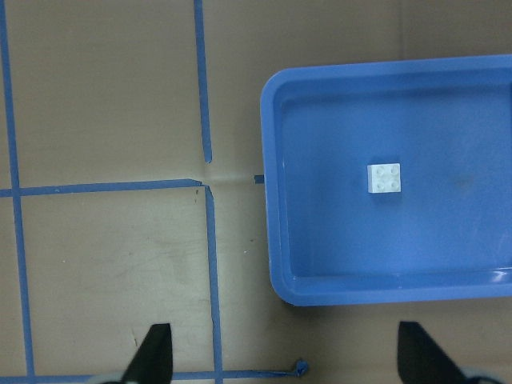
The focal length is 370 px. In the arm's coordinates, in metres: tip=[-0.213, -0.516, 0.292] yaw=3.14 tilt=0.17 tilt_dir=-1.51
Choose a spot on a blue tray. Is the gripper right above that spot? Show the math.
Blue tray: pixel (433, 240)
Spot straight below the gripper: (273, 255)
Error right in the image ~ 0.196 m
Error up in the image ~ 0.011 m
Image right, in the arm's axes = (cos(yaw), sin(yaw)) = (cos(3.14), sin(3.14)) = (-1.000, 0.002)
Image up, in the arm's axes = (-sin(yaw), cos(yaw)) = (-0.002, -1.000)
Move = error right * image right + error up * image up = 0.196 * (-1.000, 0.002) + 0.011 * (-0.002, -1.000) = (-0.196, -0.011) m
Goal = tip + move = (-0.213, -0.516) + (-0.196, -0.011) = (-0.409, -0.527) m
Length of the move = sqrt((-0.196)**2 + (-0.011)**2) = 0.196 m
Lined up (within 0.02 m)? 0.196 >= 0.02, so no
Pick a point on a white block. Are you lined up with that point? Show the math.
White block: pixel (382, 175)
Spot straight below the gripper: (273, 255)
Error right in the image ~ 0.134 m
Error up in the image ~ 0.091 m
Image right, in the arm's axes = (cos(yaw), sin(yaw)) = (cos(3.14), sin(3.14)) = (-1.000, 0.002)
Image up, in the arm's axes = (-sin(yaw), cos(yaw)) = (-0.002, -1.000)
Move = error right * image right + error up * image up = 0.134 * (-1.000, 0.002) + 0.091 * (-0.002, -1.000) = (-0.134, -0.091) m
Goal = tip + move = (-0.213, -0.516) + (-0.134, -0.091) = (-0.347, -0.607) m
Length of the move = sqrt((-0.134)**2 + (-0.091)**2) = 0.162 m
Lined up (within 0.02 m)? 0.162 >= 0.02, so no
